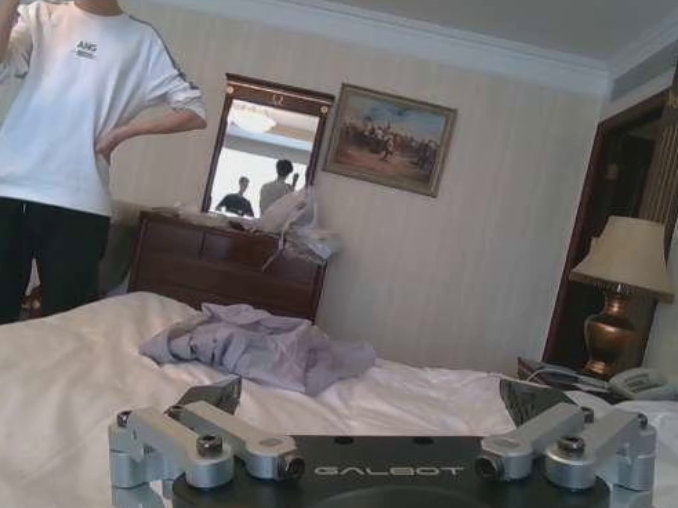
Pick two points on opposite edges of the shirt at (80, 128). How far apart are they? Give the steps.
Physical size ≈ 59.3 cm
Edge pixels: (66, 208), (101, 15)
Apparent size = √((101 - 66)² + (208 - 15)²) = 196 px
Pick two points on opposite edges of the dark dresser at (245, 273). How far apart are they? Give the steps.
Physical size ≈ 113.2 cm
Edge pixels: (136, 250), (321, 289)
Apparent size = √((321 - 136)² + (289 - 250)²) = 189 px
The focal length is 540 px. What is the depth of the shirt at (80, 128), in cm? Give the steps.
Depth = focal length × physical size / apparent size = 540 × 59.3 / 196 = 163.4 cm
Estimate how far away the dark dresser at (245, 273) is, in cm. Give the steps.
Depth = focal length × physical size / apparent size = 540 × 113.2 / 189 = 323.4 cm
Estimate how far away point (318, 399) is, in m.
1.174
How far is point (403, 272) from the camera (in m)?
3.693
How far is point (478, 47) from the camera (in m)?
3.624
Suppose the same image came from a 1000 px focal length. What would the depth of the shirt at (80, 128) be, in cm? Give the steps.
Depth = focal length × physical size / apparent size = 1000 × 59.3 / 196 = 302.6 cm
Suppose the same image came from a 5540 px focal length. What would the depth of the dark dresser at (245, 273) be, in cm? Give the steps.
Depth = focal length × physical size / apparent size = 5540 × 113.2 / 189 = 3318.1 cm
